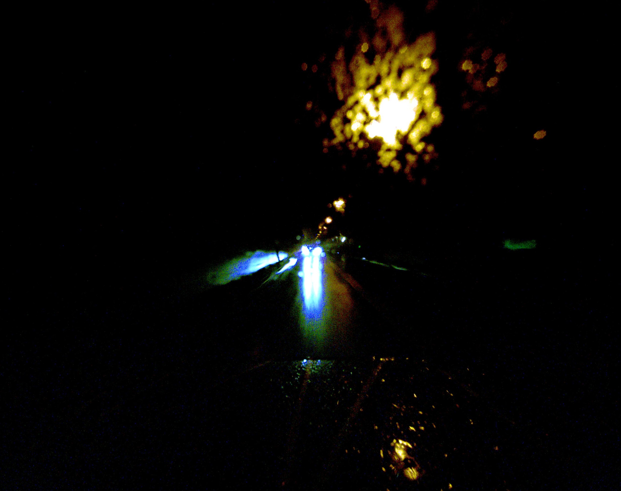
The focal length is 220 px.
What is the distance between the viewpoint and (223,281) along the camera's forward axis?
8279mm

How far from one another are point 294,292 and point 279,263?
41.6ft

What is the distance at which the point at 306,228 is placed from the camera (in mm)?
42916

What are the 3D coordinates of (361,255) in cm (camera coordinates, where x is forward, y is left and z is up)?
(3106, -711, -103)

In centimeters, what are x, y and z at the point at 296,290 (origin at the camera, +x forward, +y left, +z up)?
(828, 58, -163)

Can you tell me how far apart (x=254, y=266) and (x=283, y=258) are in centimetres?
1159

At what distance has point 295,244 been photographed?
45.6 m

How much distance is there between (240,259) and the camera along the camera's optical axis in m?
10.7

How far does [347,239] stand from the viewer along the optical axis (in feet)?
144

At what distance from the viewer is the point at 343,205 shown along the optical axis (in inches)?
662

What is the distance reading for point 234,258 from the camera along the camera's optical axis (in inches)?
383

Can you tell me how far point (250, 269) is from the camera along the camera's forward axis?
38.8 ft

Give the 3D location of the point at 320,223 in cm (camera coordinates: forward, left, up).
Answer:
(3319, -128, 368)

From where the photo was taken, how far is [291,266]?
1858 centimetres
